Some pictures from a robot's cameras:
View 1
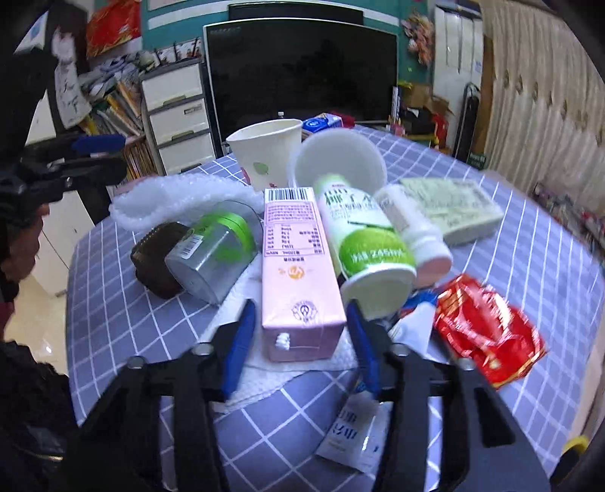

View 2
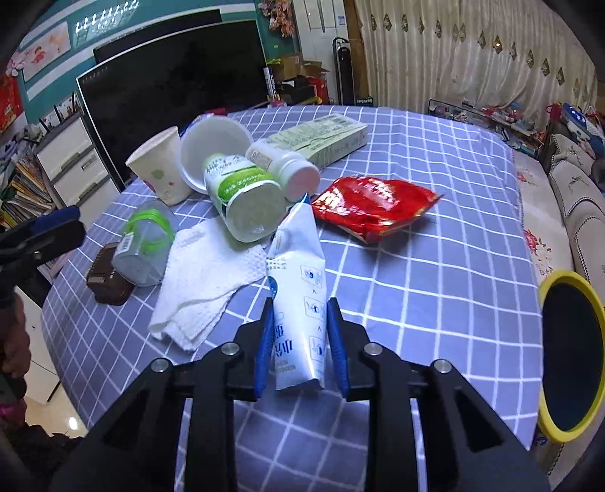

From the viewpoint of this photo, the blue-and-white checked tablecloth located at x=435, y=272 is 0.151 m away.
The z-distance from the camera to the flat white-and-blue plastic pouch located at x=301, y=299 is 0.112 m.
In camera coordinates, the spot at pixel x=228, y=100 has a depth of 1.456 m.
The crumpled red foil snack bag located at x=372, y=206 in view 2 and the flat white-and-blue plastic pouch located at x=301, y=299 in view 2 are 0.110 m apart.
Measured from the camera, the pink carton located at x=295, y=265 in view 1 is 0.119 m away.
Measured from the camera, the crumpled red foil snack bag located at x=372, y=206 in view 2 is 0.183 m away.
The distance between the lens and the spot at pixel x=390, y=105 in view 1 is 1.530 m.
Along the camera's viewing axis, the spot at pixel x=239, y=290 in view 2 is 0.168 m out.
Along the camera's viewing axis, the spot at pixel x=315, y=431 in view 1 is 0.099 m out.
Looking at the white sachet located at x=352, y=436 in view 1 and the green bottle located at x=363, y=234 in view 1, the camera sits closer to the white sachet.
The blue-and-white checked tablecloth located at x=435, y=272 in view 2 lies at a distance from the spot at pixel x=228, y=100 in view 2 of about 1.852 m.
